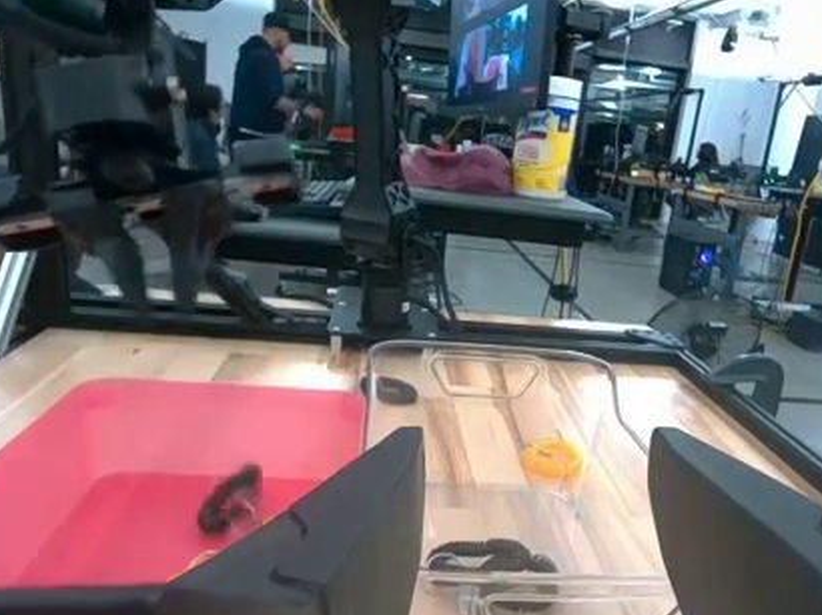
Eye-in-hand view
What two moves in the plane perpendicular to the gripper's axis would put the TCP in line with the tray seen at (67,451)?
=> Go 0.265 m to the left and 0.144 m down.
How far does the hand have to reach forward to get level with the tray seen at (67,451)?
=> I'd say 0.249 m.
